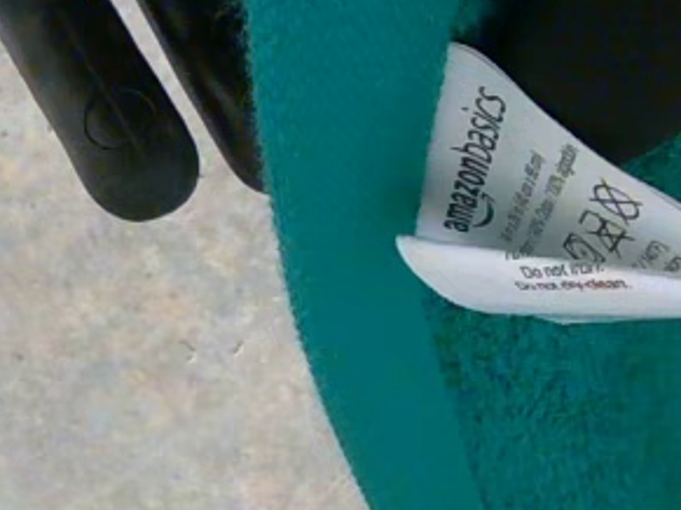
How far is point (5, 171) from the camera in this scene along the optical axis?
58.6 centimetres

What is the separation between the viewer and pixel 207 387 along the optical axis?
61.1cm

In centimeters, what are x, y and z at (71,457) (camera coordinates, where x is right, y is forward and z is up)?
(-17.0, 60.0, -12.8)

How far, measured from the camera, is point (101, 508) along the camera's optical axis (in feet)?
1.983

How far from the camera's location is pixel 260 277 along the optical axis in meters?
0.614

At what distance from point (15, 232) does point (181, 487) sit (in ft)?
0.641

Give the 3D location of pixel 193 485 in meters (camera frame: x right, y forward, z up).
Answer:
(-0.095, 0.613, -0.149)

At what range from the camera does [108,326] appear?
23.61 inches

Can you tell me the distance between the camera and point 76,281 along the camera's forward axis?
0.595 m

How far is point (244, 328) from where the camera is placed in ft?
2.010

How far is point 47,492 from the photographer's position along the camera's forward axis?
0.599m

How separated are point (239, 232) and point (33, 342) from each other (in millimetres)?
146

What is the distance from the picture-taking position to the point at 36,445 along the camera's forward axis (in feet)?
1.958

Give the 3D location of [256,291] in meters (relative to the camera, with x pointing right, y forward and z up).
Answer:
(-0.055, 0.614, -0.023)
